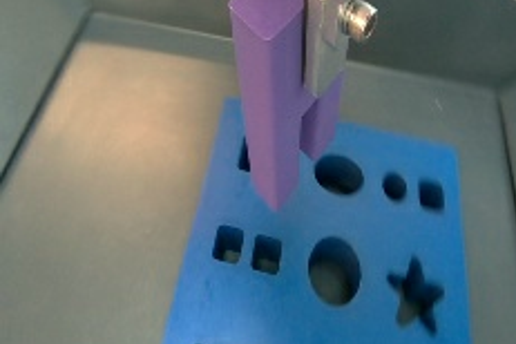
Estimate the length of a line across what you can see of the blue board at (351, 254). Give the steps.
Real span ≈ 23.0 cm
Endpoints: (186, 254), (463, 254)
Span in the image = 463 − 186 = 277 px
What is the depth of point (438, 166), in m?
0.324
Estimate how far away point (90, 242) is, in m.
0.335
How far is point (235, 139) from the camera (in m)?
0.331
